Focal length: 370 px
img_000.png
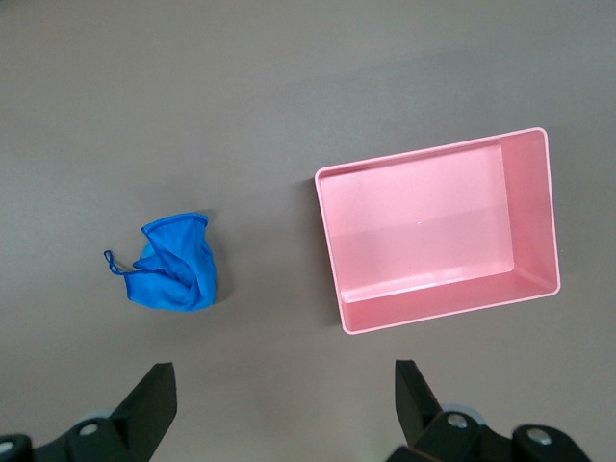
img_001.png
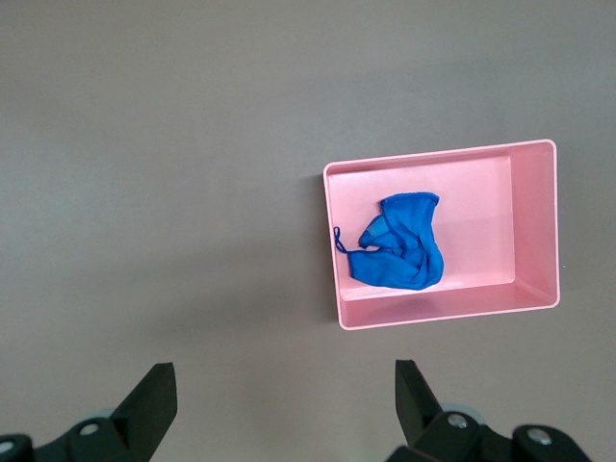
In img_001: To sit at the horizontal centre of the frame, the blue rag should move left.
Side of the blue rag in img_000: left.
